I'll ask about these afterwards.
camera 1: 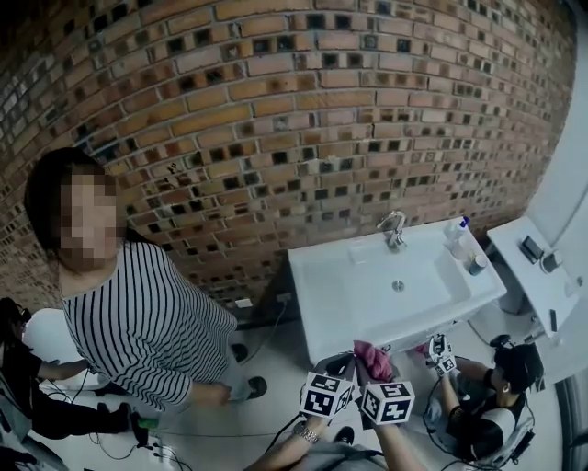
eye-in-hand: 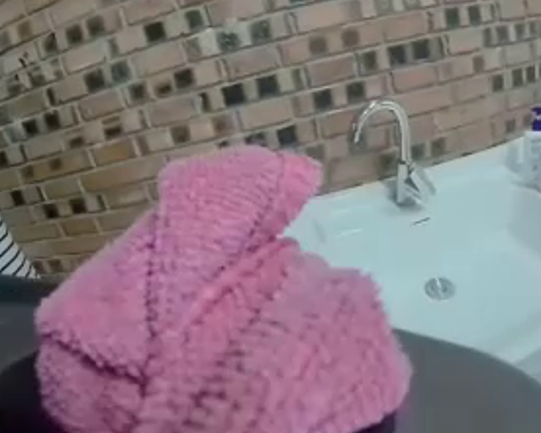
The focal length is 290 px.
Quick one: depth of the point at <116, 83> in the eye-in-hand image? 0.547 meters
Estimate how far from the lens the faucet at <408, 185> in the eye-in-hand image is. 0.666 meters
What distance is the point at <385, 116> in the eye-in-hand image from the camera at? 0.672 meters
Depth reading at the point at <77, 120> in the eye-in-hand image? 0.572 meters
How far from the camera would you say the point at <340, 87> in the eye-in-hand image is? 0.625 meters
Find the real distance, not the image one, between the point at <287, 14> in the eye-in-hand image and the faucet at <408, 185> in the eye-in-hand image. 0.454 meters
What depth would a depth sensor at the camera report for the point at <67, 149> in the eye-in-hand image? 0.602 meters
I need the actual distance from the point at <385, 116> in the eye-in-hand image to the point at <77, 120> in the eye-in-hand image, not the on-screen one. 0.733 meters
